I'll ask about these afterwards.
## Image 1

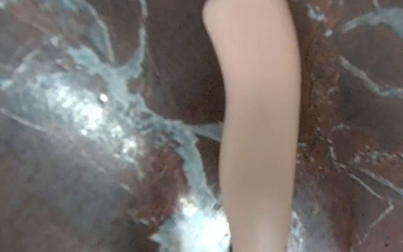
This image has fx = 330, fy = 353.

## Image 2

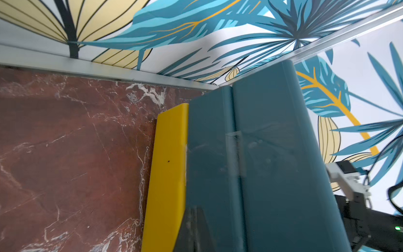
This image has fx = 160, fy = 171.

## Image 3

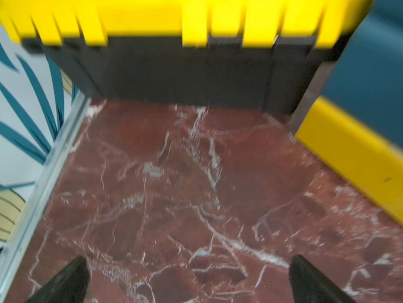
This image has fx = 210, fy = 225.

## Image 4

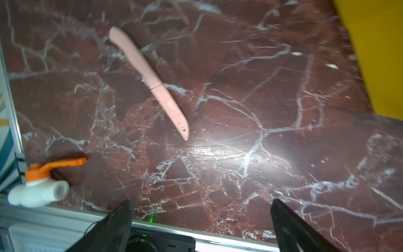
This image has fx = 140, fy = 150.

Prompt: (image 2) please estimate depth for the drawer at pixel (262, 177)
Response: Around 16.2 cm.

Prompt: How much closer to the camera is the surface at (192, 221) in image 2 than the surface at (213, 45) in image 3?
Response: 9.8 cm.

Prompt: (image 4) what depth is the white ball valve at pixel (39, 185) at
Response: Around 23.0 cm.

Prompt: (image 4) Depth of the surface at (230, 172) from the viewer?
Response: Around 23.4 cm.

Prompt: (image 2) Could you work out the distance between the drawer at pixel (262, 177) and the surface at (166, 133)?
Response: Around 15.5 cm.

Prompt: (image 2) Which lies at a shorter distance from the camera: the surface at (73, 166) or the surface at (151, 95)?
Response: The surface at (73, 166).

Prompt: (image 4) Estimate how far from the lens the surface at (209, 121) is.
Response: Around 21.5 cm.

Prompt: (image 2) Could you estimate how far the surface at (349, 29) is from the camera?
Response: Around 46.7 cm.

